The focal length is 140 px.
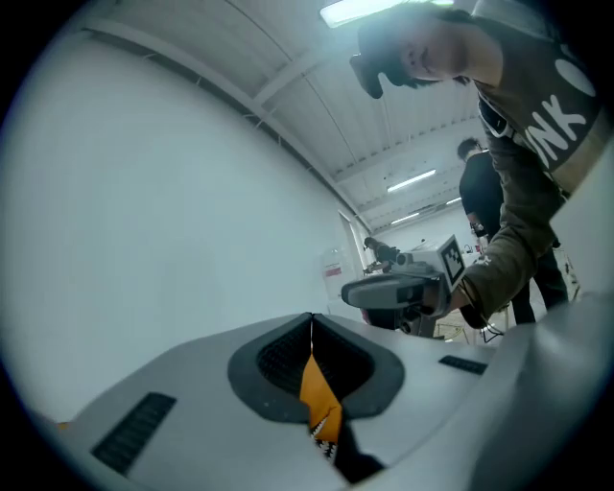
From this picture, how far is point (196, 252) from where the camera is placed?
23.25 inches

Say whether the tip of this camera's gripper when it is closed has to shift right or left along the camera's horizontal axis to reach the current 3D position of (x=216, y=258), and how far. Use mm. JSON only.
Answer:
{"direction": "left", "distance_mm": 480}

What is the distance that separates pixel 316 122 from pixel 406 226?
5.131 metres

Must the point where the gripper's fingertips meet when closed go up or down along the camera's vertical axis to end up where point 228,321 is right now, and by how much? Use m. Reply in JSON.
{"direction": "down", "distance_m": 0.318}

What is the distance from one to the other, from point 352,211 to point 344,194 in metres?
1.119

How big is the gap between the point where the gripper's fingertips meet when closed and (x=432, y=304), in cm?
17.1

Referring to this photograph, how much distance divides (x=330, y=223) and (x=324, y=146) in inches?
47.24

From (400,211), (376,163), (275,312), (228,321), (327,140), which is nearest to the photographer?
(228,321)

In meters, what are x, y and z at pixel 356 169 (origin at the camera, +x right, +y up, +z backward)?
(0.865, 1.370, -2.376)

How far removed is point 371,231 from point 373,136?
4.003 m

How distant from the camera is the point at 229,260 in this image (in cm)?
73.1

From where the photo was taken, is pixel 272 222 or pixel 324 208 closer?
pixel 272 222

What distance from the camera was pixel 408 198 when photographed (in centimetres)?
383.8

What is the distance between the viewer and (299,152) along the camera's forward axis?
68.92 inches

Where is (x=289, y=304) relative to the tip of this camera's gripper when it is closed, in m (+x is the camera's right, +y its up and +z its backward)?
(-0.143, -0.365, -0.856)

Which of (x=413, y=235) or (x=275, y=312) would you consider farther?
(x=413, y=235)

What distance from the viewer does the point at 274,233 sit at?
3.633 feet

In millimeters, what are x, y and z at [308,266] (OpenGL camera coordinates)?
(-1, -199, -1336)

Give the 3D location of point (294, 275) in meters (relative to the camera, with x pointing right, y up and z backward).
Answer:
(-0.114, -0.245, -1.125)

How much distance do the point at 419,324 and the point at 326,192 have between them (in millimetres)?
2731

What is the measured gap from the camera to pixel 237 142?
1.017 metres

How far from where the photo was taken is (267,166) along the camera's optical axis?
4.231 ft

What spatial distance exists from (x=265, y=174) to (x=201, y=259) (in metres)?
0.962

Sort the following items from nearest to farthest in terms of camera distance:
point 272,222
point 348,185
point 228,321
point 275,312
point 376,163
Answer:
point 228,321 < point 275,312 < point 272,222 < point 376,163 < point 348,185

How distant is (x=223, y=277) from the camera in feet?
2.181

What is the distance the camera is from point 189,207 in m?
0.614

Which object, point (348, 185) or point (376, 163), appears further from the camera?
point (348, 185)
